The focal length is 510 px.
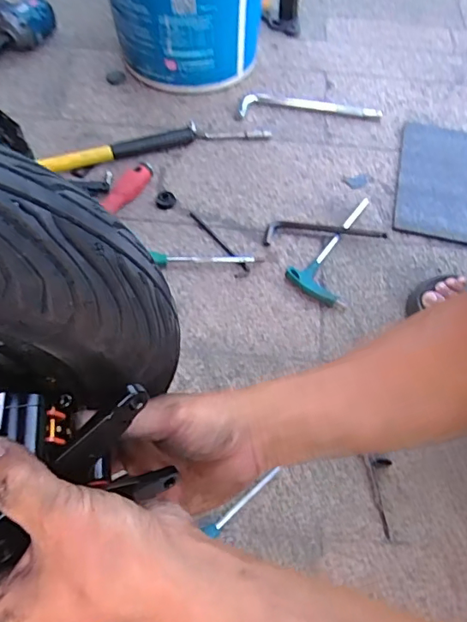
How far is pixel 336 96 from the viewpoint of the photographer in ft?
2.86

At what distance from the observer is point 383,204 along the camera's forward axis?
0.76 meters

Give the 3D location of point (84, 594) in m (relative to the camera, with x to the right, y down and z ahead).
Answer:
(-0.063, 0.121, 0.229)

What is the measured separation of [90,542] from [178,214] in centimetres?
56.8

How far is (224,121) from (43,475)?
716 mm

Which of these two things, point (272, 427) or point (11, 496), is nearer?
point (11, 496)

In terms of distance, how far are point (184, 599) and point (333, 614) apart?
0.07 m

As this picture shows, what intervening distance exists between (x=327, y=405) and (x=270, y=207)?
469mm

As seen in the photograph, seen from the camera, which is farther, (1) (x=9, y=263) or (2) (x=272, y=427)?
(2) (x=272, y=427)

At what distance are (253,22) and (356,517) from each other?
0.77 meters

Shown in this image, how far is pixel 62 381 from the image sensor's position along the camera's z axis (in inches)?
12.82

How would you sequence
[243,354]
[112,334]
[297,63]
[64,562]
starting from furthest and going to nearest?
[297,63] > [243,354] > [112,334] > [64,562]

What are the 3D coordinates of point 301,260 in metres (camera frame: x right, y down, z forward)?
(0.097, -0.073, 0.703)

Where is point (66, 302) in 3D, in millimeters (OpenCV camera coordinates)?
(-81, -5, 256)

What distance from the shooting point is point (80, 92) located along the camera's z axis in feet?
2.88

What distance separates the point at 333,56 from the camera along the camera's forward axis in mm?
939

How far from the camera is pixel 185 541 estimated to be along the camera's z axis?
25.0cm

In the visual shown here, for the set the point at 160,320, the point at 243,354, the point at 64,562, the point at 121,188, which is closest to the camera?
the point at 64,562

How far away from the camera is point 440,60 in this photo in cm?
93.1

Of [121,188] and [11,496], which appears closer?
[11,496]

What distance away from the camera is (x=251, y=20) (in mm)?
823

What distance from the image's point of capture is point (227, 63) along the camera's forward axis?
0.84 m

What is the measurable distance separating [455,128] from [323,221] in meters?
0.33
